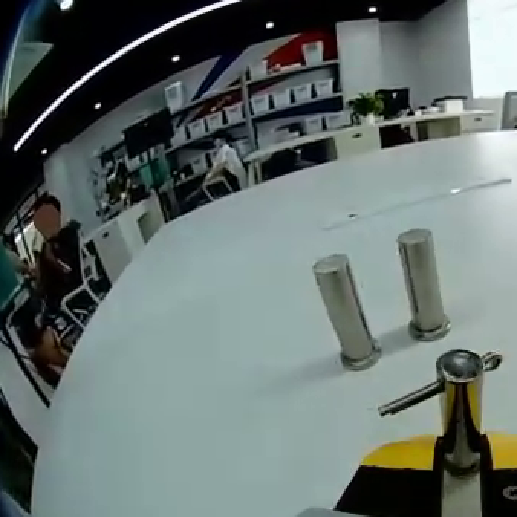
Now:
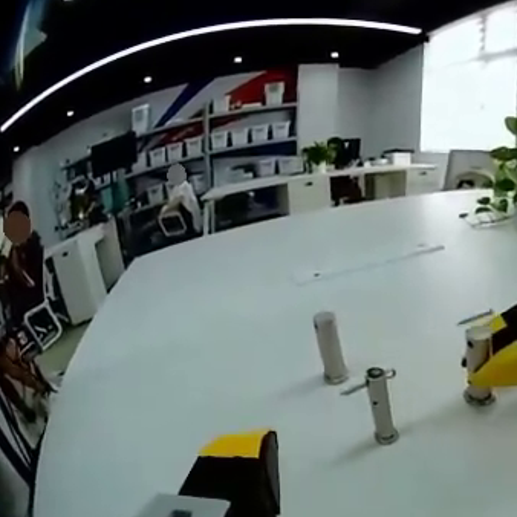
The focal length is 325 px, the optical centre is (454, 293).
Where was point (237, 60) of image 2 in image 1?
[270, 26]
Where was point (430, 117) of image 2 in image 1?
[480, 64]
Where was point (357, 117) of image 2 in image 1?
[403, 68]
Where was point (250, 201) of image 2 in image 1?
[297, 159]
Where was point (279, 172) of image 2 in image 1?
[326, 127]
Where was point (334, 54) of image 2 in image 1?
[372, 9]
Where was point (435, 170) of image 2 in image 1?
[490, 116]
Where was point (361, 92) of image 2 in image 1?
[405, 44]
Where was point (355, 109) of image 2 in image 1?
[400, 61]
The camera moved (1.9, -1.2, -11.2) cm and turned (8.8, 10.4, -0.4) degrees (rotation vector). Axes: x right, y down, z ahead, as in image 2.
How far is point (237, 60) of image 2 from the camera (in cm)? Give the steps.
Match in image 1: (270, 26)
Lens distortion: too large to triangulate
Estimated depth ≈ 319.5 cm
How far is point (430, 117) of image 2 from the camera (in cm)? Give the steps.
Match in image 1: (480, 64)
Lens distortion: too large to triangulate
Estimated depth ≈ 398.8 cm
